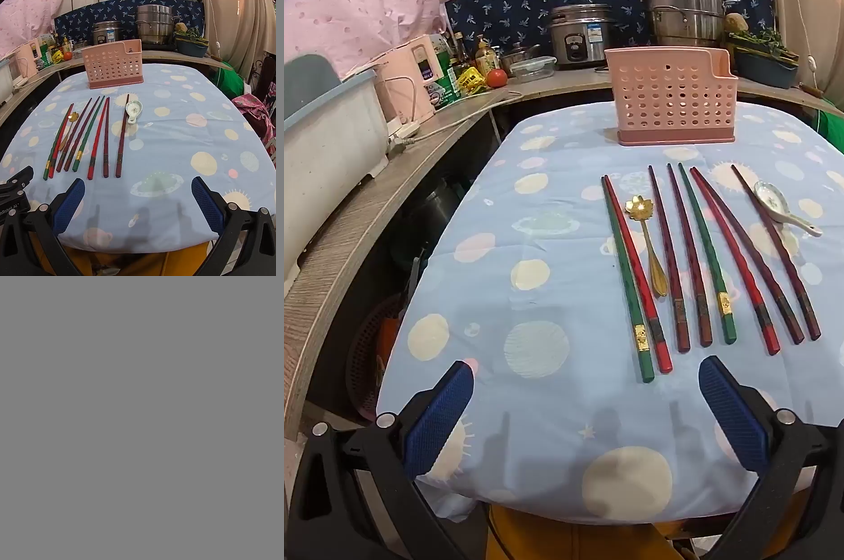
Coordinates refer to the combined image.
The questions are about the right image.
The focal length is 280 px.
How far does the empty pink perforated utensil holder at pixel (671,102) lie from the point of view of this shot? The empty pink perforated utensil holder at pixel (671,102) appears at a camera distance of 0.296m.
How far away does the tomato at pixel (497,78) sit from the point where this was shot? Along the camera's viewing axis, the tomato at pixel (497,78) is 0.740m out.
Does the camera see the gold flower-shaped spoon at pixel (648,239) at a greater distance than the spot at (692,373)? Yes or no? Yes.
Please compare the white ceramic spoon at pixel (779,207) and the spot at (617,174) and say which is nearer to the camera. Between the white ceramic spoon at pixel (779,207) and the spot at (617,174), the one that comes first in depth is the white ceramic spoon at pixel (779,207).
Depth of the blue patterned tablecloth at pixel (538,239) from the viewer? The distance between the camera and the blue patterned tablecloth at pixel (538,239) comes out to 0.265m.
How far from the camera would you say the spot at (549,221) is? The spot at (549,221) sits 0.279m from the camera.
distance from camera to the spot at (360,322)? The depth of the spot at (360,322) is 0.503m.
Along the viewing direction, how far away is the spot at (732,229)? From where the picture was taken, the spot at (732,229) is about 0.220m away.
